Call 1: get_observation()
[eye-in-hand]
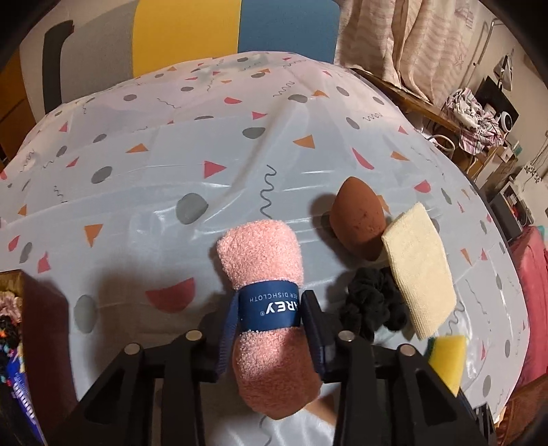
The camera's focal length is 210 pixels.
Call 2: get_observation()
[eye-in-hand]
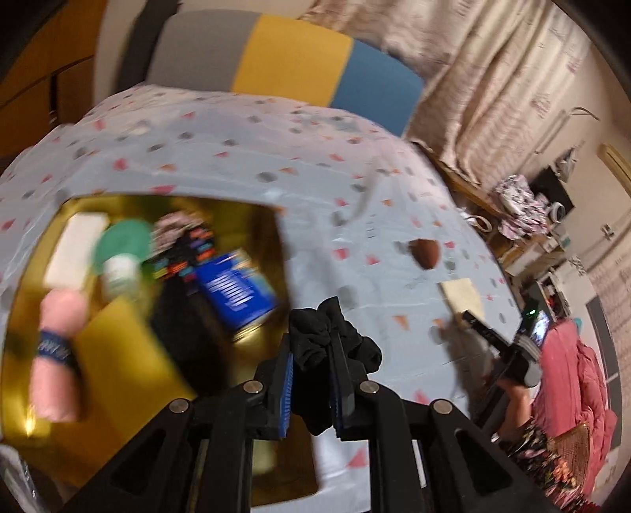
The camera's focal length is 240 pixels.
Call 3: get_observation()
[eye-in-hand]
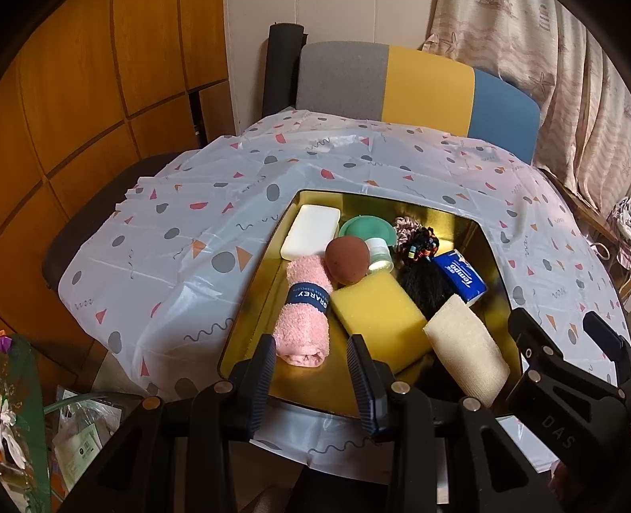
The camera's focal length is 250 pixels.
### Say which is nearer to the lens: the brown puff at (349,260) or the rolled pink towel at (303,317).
Pretty sure it's the rolled pink towel.

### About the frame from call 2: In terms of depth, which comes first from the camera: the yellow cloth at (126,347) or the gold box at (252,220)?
The yellow cloth is closer.

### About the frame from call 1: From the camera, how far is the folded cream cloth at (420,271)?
Roughly 13.8 centimeters from the viewpoint.

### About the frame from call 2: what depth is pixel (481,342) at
About 36.4 centimeters from the camera.

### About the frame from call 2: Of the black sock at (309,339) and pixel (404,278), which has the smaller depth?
The black sock at (309,339).

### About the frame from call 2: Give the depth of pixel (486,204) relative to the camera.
96.6 centimeters, roughly.

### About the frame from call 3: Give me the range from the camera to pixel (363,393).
Pixel (363,393) sits about 7.7 centimeters away.

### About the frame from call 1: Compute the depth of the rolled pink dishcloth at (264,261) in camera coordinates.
Depth: 12.6 centimeters.

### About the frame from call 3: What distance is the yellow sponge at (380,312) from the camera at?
Maybe 22.5 centimeters.

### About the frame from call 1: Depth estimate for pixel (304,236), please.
18.0 centimeters.

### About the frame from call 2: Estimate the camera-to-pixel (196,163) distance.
Looks like 34.5 centimeters.

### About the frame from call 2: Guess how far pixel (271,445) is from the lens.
Somewhere near 17.3 centimeters.

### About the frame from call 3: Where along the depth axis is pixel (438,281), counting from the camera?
Close to 25.0 centimeters.

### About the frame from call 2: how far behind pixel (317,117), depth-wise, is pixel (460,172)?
Approximately 34.3 centimeters.

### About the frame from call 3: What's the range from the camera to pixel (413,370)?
21.3 centimeters, roughly.

